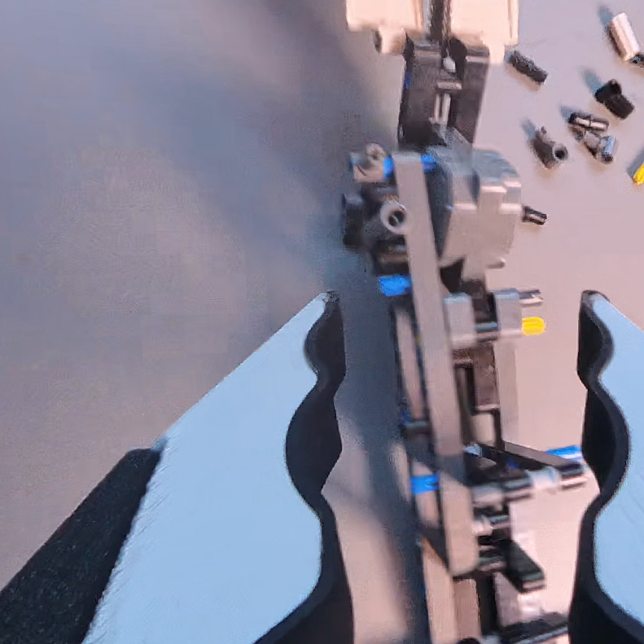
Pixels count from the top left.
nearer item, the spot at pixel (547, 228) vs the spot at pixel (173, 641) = the spot at pixel (173, 641)
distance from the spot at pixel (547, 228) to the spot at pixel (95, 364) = 16.1 centimetres
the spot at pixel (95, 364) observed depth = 20.7 centimetres
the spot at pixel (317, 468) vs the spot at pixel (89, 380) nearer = the spot at pixel (317, 468)
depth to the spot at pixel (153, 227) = 21.7 centimetres
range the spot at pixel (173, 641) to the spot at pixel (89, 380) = 14.5 centimetres
